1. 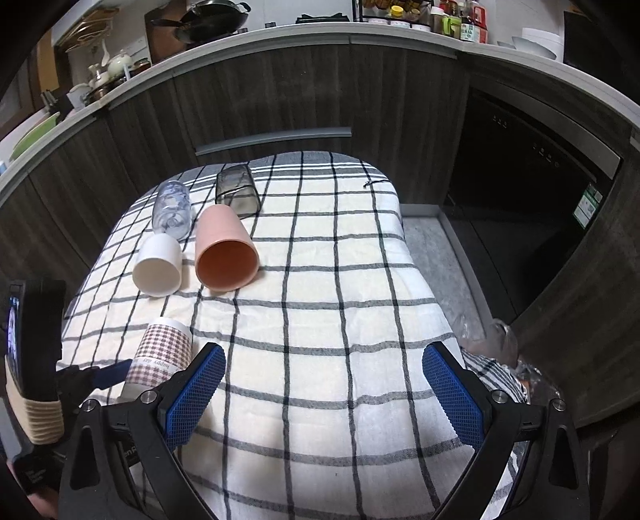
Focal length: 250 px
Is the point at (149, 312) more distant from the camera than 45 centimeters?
no
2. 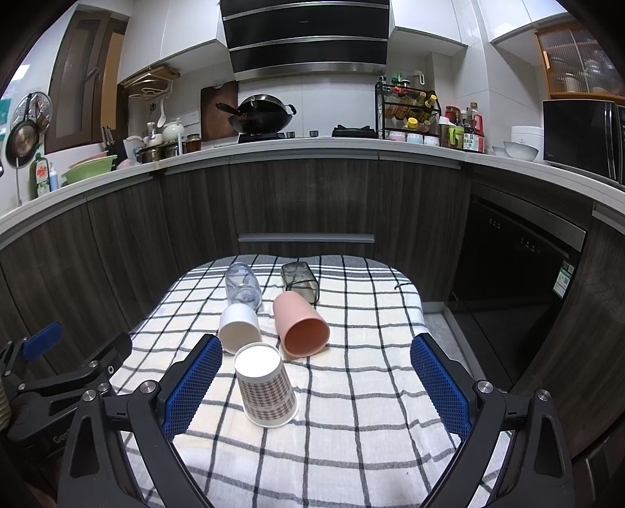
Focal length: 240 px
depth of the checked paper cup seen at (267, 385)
22 centimeters
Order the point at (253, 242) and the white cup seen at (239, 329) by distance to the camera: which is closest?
the white cup seen at (239, 329)
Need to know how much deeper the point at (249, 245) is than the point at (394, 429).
80 centimeters
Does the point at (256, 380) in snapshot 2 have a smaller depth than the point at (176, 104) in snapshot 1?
yes
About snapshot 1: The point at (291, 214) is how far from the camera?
36 centimeters
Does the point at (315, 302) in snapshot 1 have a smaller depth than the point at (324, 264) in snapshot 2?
yes
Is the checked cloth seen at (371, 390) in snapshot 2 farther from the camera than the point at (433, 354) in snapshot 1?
yes
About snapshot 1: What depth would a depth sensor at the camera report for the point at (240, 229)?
26 centimeters
